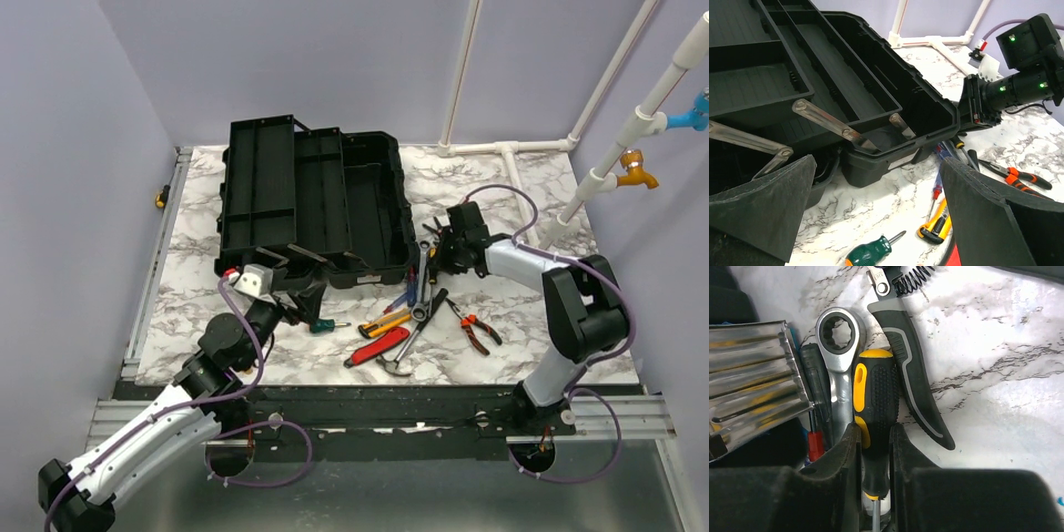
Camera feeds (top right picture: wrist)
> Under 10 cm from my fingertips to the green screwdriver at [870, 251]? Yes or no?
no
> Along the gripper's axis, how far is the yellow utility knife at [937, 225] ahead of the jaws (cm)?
2.4
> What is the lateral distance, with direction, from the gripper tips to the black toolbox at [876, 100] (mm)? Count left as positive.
10
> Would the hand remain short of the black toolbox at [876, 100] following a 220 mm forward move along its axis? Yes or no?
no
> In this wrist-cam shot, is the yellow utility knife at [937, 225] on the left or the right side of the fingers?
right
